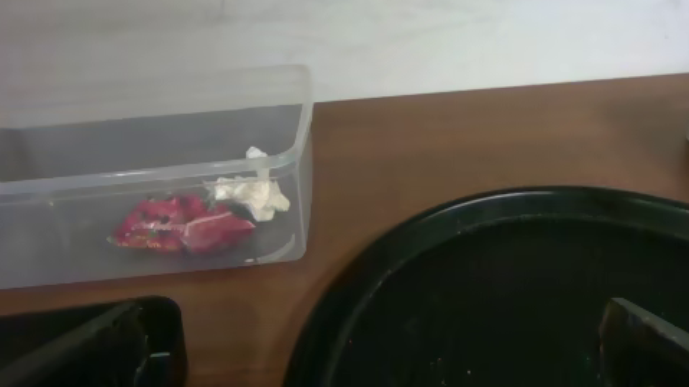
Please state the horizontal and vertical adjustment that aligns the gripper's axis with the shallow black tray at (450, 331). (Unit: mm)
Right by 47 mm, down by 151 mm
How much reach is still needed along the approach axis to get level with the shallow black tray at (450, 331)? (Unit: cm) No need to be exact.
About 14 cm
